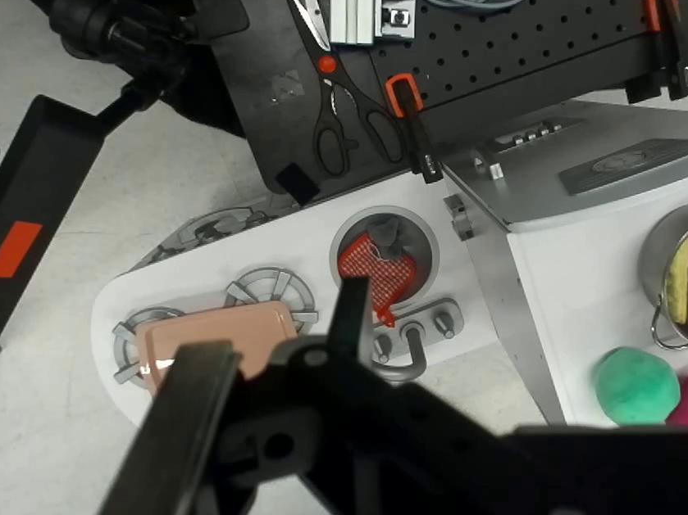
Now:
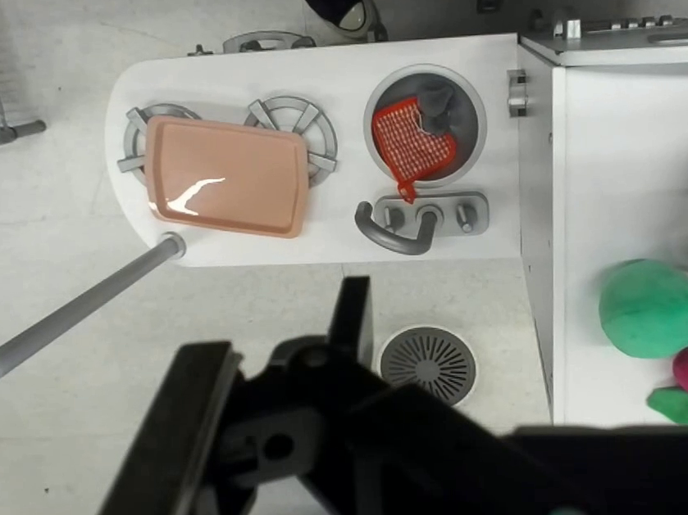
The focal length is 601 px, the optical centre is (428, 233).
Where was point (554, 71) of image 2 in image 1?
[508, 235]
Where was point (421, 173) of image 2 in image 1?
[393, 297]
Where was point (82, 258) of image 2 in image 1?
[69, 462]
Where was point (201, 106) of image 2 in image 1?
[180, 301]
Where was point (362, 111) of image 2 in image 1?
[327, 261]
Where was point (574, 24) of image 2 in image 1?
[495, 167]
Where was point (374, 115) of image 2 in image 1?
[338, 261]
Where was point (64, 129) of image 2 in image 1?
[21, 345]
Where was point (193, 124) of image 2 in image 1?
[178, 321]
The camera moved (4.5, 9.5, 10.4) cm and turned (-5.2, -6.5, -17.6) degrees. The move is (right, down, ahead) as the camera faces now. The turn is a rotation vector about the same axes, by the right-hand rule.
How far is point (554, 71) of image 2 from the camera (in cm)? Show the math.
Match in image 1: (508, 235)
Lens distortion: small
Without the rotation = (508, 235) rotated by (5.2, 6.5, 17.6) degrees = (582, 216)
Parallax in y = 216 − 71 = 145 px
Pixels from centre = 216 − 233 = -17 px
Depth = (focal length × move down − pixels from centre × move ahead) / parallax = (601 × 9.5 − (-17) × 10.4) / 145 = (5709.5 − (-176.8)) / 145 = 5886.3 / 145 = 40.6 cm
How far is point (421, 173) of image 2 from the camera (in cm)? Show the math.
Match in image 1: (393, 297)
Lens distortion: small
Without the rotation = (393, 297) rotated by (5.2, 6.5, 17.6) degrees = (451, 240)
Parallax in y = 240 − 173 = 67 px
Pixels from centre = 240 − 233 = 7 px
Depth = (focal length × move down − pixels from centre × move ahead) / parallax = (601 × 9.5 − 7 × 10.4) / 67 = (5709.5 − 72.8) / 67 = 5636.7 / 67 = 84.1 cm
